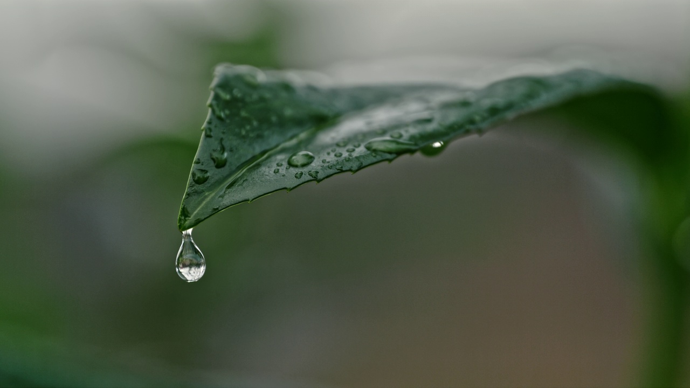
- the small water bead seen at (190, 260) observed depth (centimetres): 11.6
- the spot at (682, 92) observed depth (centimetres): 14.5
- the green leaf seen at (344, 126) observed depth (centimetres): 11.6
